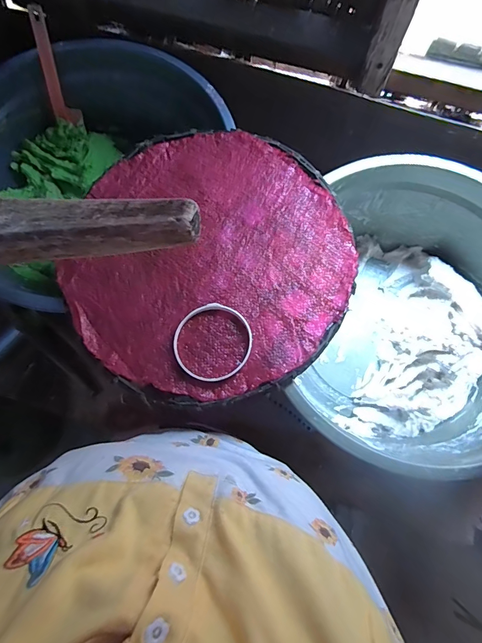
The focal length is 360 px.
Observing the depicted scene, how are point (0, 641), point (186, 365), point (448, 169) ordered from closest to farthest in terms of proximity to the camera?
point (0, 641), point (186, 365), point (448, 169)

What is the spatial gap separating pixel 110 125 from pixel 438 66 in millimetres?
547

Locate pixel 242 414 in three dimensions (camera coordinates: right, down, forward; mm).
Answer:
(2, 148, 581)

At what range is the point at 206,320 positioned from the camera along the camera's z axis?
43.1cm

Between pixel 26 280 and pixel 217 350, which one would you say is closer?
pixel 217 350

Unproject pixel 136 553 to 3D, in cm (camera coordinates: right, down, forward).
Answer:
(-6.9, 15.4, 24.1)

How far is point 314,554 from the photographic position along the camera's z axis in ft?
0.818

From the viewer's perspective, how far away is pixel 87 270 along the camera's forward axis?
44.1cm

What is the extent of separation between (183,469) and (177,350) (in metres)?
0.152

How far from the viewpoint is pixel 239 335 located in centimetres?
42.6

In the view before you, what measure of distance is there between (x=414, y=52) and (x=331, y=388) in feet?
1.814

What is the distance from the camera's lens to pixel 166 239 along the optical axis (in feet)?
0.477

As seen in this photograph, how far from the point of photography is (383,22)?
1.614 ft

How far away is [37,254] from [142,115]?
57.9 centimetres

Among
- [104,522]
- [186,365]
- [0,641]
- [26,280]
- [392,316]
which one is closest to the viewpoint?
[0,641]

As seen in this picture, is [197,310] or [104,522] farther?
[197,310]

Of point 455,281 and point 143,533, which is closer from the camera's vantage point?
point 143,533

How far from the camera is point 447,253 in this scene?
1.985 feet

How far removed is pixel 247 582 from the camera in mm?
220

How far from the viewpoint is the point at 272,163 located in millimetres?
481

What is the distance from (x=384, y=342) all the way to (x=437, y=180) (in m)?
0.254

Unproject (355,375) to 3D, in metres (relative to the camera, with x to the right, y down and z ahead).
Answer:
(0.187, 0.089, 0.595)

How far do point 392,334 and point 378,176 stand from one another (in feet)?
0.818
